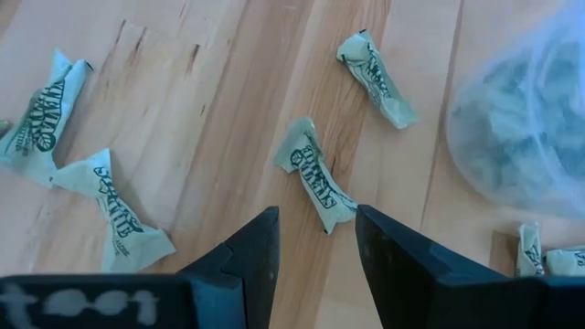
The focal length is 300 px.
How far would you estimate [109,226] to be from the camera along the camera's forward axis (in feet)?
0.398

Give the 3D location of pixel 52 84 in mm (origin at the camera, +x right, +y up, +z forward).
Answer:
(-104, 36, 125)

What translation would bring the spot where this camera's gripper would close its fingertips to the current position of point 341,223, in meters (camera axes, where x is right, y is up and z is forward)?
(0.013, -0.009, 0.039)

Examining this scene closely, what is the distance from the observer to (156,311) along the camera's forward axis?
3.5cm

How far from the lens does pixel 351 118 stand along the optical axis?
0.519 feet

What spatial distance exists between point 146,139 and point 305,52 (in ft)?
0.303

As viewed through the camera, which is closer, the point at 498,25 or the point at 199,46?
the point at 199,46

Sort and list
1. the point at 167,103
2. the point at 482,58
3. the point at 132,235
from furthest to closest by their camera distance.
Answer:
the point at 482,58, the point at 167,103, the point at 132,235

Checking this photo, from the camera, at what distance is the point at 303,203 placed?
5.77 inches

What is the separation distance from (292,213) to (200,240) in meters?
0.044

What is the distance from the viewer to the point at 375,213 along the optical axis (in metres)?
0.098

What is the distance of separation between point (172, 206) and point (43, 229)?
0.053m

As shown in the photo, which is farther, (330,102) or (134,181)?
(330,102)

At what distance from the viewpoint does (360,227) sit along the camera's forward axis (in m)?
0.099

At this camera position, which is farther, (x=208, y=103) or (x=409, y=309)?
(x=208, y=103)

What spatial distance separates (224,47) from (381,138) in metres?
0.095

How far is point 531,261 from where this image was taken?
0.505ft

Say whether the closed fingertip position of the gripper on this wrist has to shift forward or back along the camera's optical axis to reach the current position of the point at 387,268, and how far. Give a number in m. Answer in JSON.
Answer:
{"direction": "back", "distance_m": 0.029}

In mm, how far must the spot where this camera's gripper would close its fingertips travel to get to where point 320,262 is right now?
43

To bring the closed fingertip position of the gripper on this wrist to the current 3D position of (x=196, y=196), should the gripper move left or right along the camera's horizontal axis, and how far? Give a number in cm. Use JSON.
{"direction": "left", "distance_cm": 5.6}

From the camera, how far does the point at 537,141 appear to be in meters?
0.114

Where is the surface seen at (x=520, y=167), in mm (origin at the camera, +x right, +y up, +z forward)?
(98, 0, 127)

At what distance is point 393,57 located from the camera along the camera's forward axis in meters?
0.169

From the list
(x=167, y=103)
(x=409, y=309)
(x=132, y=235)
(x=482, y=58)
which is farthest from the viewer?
(x=482, y=58)

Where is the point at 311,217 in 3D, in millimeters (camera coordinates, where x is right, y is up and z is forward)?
(8, -25, 146)

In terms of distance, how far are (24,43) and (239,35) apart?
0.098 metres

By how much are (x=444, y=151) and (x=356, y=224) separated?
91 mm
